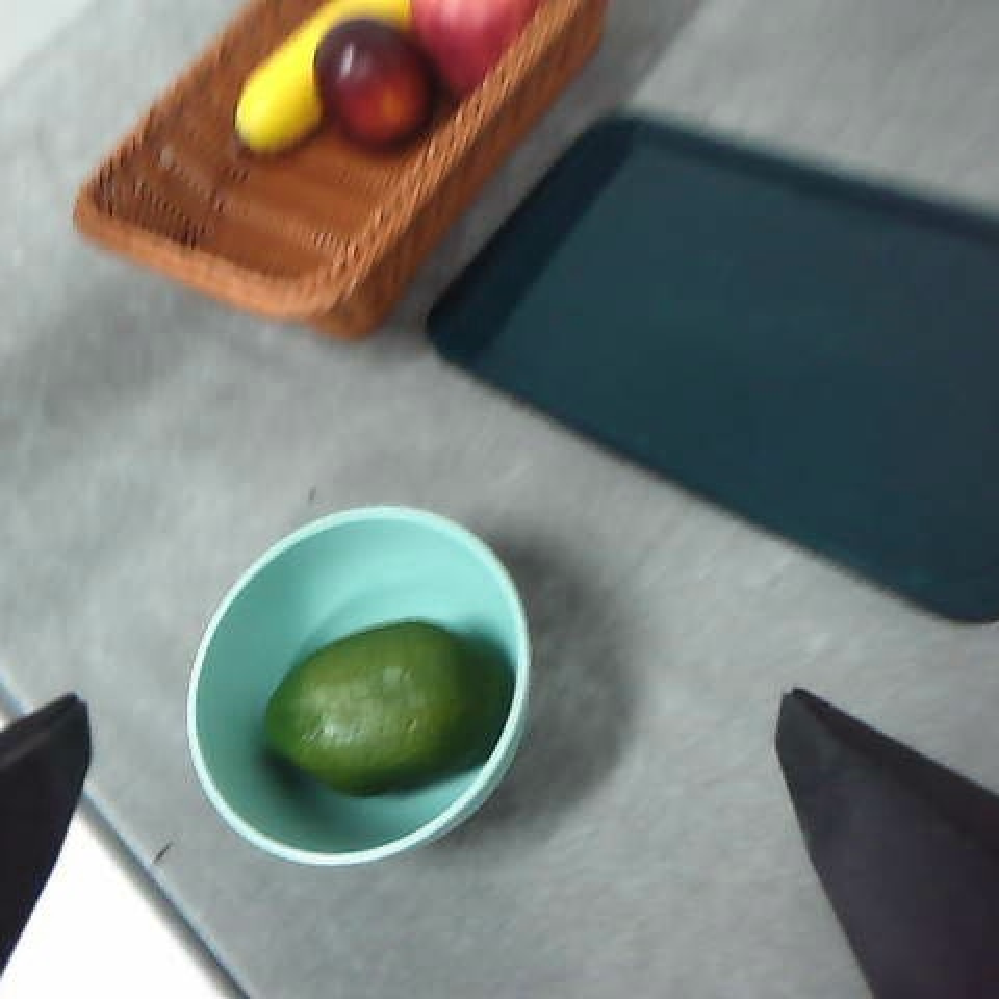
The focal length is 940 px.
**Question:** Distance from the jaw tips to the bowl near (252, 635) along the approach axis? (in centimeters)
**Answer:** 19.4cm in the pointing direction.

**Question:** Left or right: which way must the jaws travel to line up with the bowl?
**Answer:** Left, I think.

**Question:** Is the avocado to the gripper's left or to its right?
**Answer:** That's left.

**Question:** remaining gripper advance to the avocado? (in centimeters)
**Answer:** Around 15.2cm forward.

